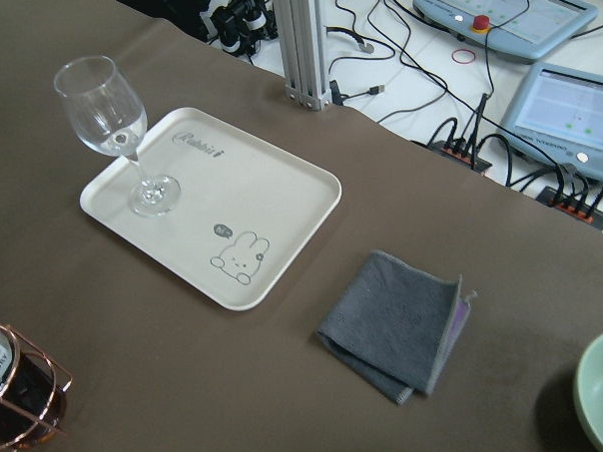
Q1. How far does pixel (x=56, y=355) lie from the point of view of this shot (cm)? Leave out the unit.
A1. 51.4

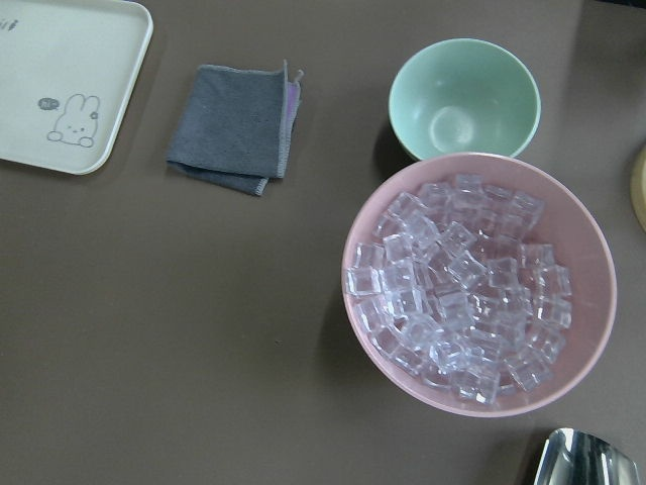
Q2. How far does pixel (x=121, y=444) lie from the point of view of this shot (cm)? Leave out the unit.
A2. 44.3

